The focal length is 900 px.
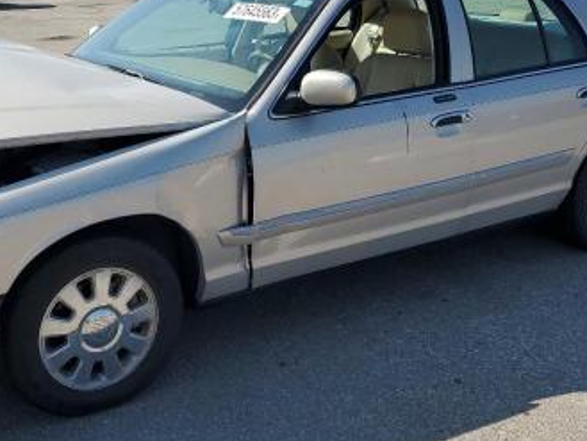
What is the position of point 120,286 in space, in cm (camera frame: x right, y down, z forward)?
(-67, 26, 344)

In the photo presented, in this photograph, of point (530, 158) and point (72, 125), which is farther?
point (530, 158)

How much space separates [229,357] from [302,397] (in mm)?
456

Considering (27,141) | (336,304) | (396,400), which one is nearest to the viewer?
(27,141)

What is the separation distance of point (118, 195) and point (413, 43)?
1.88 metres

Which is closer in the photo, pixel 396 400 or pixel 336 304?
pixel 396 400

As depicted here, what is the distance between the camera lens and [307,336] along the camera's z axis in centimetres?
424

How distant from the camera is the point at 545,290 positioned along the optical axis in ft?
15.9

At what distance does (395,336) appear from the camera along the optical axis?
4.26 metres

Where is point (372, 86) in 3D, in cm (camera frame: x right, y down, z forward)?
(36, -62, 420)

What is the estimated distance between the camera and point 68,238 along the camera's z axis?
10.7 ft

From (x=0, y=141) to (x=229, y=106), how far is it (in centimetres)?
103

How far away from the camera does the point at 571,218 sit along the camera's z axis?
17.1 ft

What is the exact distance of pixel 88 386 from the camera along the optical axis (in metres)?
3.45

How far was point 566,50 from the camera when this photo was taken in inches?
196

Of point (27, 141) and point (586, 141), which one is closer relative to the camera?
point (27, 141)

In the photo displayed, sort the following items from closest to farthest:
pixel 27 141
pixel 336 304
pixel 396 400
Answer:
pixel 27 141 < pixel 396 400 < pixel 336 304

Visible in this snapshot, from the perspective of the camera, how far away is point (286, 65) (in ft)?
12.6

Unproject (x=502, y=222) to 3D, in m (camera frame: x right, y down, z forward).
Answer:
(1.09, 0.01, 4.83)

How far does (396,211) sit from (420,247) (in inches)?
18.4

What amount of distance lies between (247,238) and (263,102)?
57cm

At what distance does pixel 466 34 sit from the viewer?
4467mm

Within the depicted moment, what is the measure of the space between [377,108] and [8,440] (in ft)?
6.92
